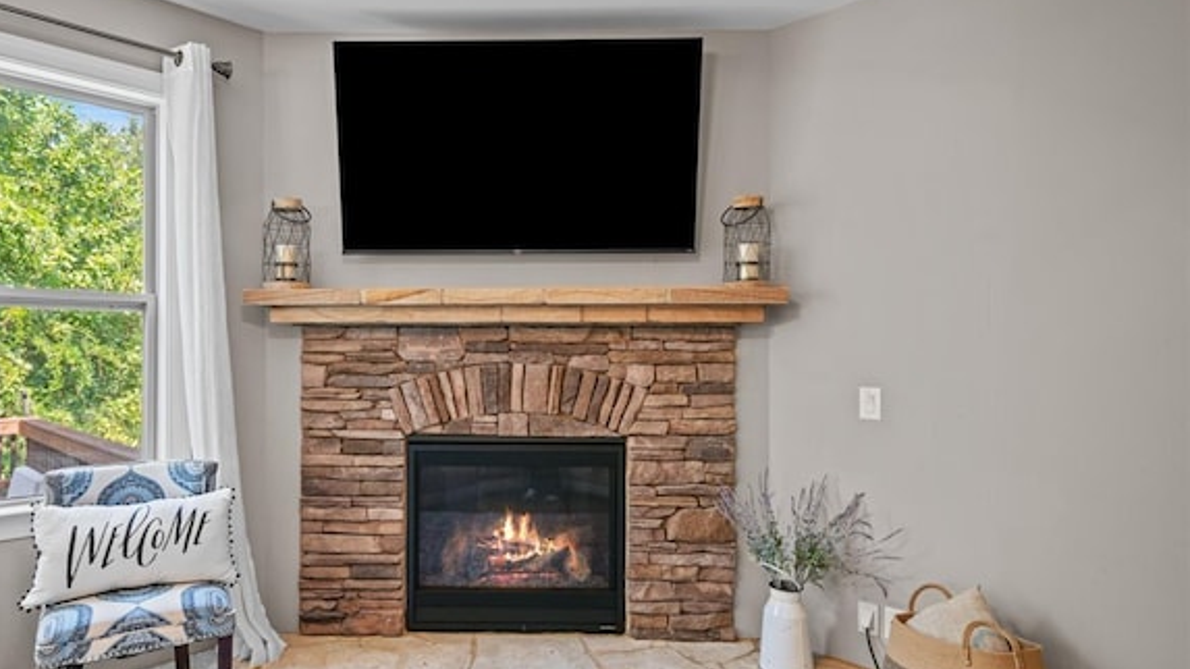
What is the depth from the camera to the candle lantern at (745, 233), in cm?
275.2
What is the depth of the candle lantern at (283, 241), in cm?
277.3
